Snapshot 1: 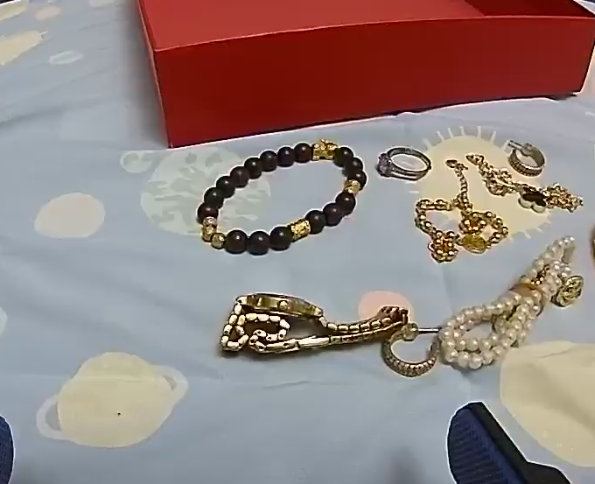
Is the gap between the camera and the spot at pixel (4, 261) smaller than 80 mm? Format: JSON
{"result": false}
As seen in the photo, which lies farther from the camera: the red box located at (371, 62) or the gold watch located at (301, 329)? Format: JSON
{"result": "red box"}
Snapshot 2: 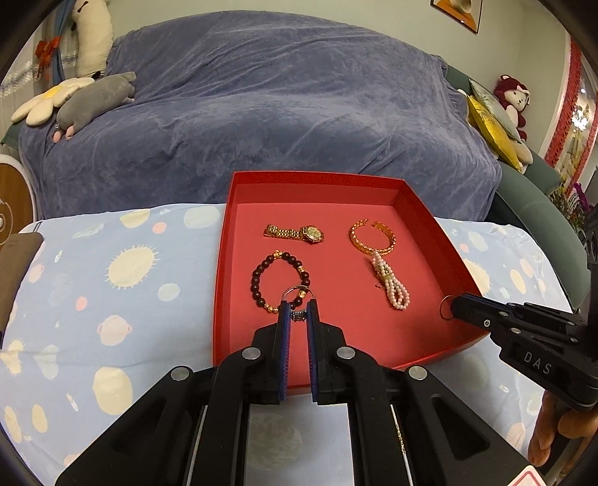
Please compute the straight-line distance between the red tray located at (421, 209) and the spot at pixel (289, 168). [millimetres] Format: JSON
{"result_mm": 481}
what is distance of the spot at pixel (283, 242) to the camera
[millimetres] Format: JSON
{"result_mm": 261}
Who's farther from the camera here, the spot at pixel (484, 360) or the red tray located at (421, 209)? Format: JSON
{"result": "red tray located at (421, 209)"}
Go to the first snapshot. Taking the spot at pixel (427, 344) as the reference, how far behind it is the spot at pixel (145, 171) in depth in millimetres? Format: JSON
{"result_mm": 54}
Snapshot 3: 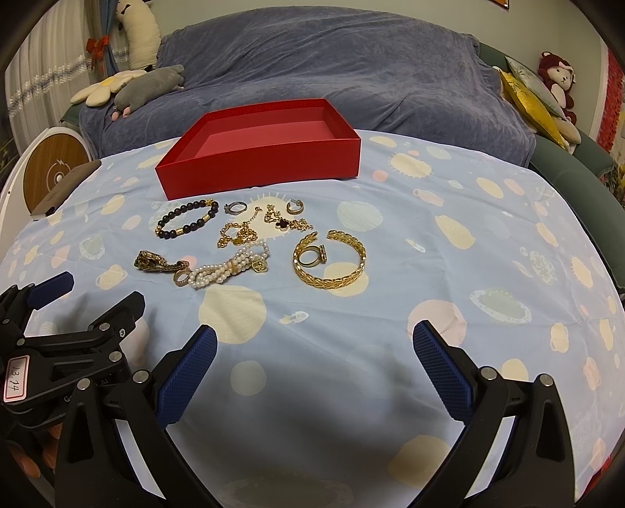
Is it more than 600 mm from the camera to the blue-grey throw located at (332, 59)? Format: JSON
{"result": true}
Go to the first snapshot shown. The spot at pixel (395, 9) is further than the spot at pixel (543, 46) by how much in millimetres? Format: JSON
{"result_mm": 99}
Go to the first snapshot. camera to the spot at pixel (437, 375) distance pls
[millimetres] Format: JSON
{"result_mm": 161}
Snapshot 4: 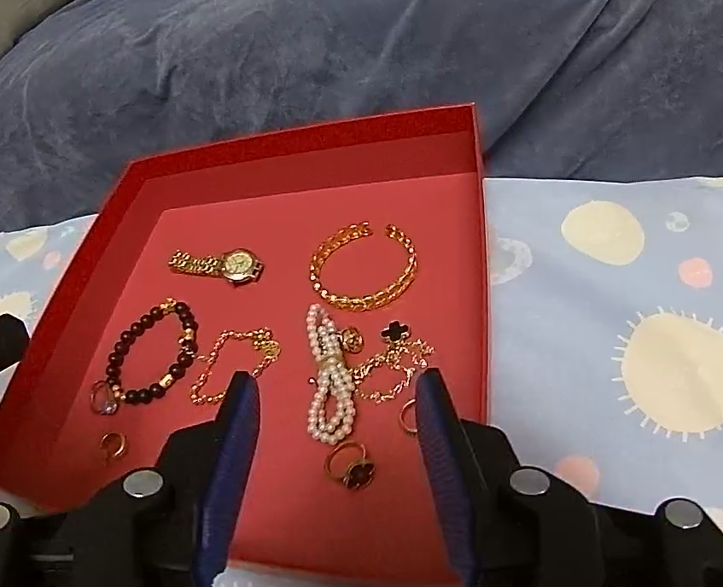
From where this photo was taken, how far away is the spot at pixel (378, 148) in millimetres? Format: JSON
{"result_mm": 307}
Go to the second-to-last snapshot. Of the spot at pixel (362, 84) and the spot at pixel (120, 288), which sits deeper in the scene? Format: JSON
{"result": "spot at pixel (362, 84)"}
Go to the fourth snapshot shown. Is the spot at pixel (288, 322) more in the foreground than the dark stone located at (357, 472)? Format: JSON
{"result": false}
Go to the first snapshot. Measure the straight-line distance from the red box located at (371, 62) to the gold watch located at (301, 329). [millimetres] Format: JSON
{"result_mm": 128}
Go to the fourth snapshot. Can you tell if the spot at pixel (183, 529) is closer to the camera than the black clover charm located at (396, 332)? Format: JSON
{"result": true}
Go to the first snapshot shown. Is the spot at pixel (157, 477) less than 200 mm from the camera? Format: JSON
{"result": true}
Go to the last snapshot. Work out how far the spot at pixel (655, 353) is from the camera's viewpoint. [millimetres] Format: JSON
{"result_mm": 217}
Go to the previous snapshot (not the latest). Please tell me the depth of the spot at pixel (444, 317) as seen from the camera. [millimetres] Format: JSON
{"result_mm": 157}
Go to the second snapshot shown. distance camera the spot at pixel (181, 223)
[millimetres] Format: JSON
{"result_mm": 262}
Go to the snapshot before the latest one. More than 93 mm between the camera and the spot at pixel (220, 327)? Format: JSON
{"result": true}
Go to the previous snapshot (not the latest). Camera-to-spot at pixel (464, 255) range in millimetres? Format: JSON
{"result_mm": 197}
